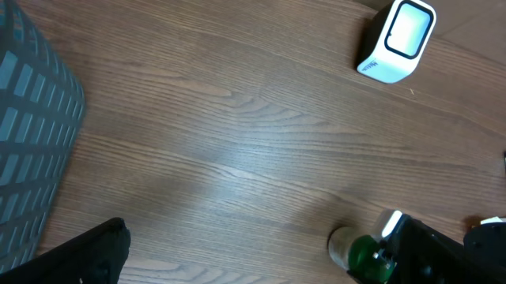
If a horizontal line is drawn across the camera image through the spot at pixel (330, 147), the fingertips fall below it.
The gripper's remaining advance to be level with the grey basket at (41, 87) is 15.3 centimetres.
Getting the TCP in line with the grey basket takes 18.9 centimetres to the left and 1.7 centimetres up.
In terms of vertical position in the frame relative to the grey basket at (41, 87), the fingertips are further down.
